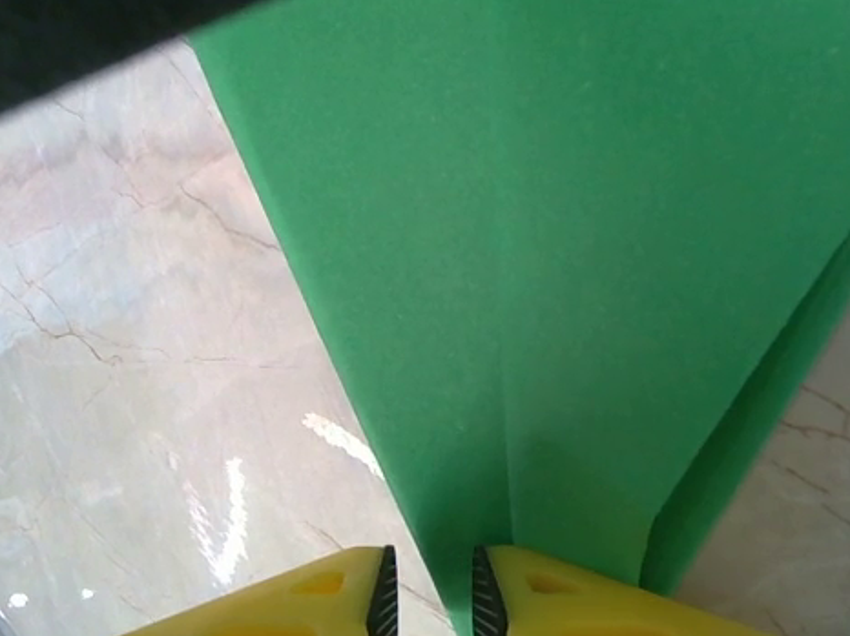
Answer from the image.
Where do I need to move, side to side and up and down, to be pointing at the green sheet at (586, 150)?
a. 14mm to the right, then 56mm up b. 14mm to the right, then 56mm down
Answer: a.
